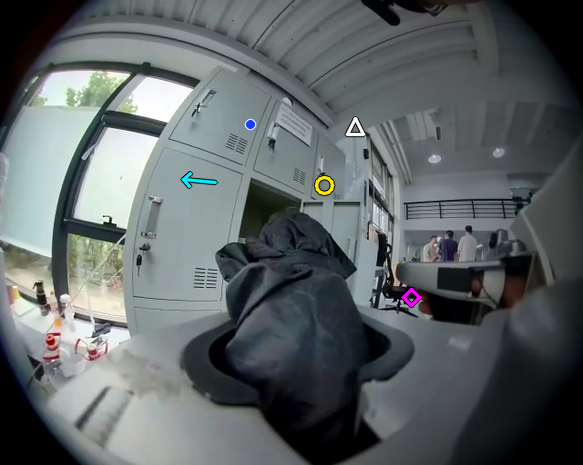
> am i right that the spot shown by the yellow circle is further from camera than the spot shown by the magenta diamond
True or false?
False
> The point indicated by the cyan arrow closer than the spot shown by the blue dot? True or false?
True
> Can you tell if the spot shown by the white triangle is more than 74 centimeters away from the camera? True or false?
True
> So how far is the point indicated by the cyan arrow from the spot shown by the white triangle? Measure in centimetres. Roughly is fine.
178
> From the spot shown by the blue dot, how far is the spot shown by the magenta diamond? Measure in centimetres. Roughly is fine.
244
